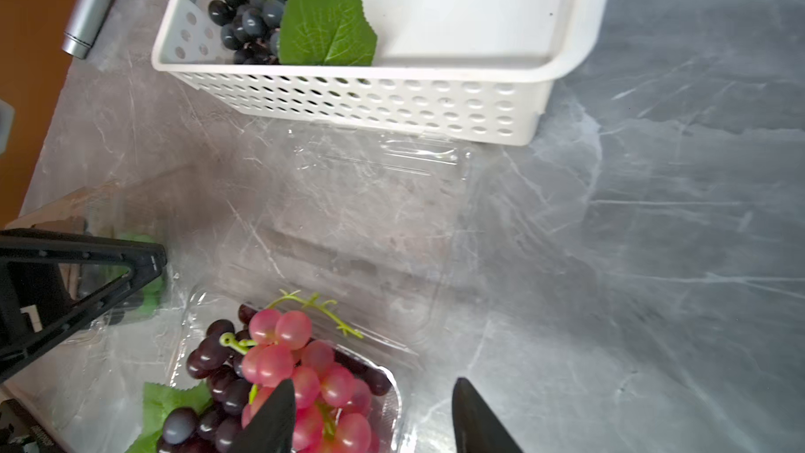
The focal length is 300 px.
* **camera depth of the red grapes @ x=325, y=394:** 0.16 metres
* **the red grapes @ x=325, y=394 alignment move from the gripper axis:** 0.03 metres left, then 0.06 metres down
